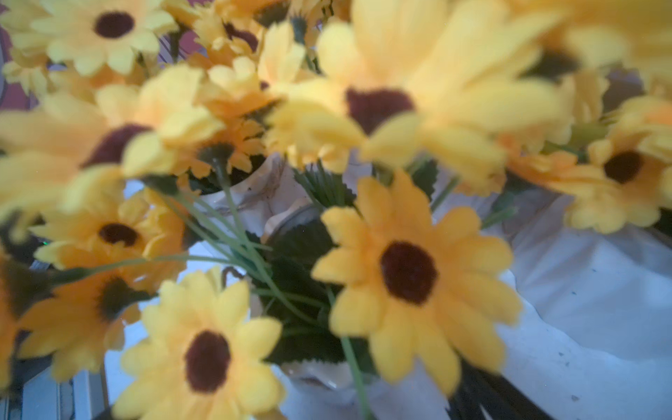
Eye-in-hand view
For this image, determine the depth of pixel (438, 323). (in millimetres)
Approximately 64 millimetres.
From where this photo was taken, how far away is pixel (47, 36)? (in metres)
Pixel (47, 36) sits about 0.093 metres away.
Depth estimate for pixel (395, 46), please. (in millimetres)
Its depth is about 61 millimetres.
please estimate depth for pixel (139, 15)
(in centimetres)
Close to 10.2 centimetres.
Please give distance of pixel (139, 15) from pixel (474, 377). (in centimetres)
Roughly 18.1 centimetres in a straight line.
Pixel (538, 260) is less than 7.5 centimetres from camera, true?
No
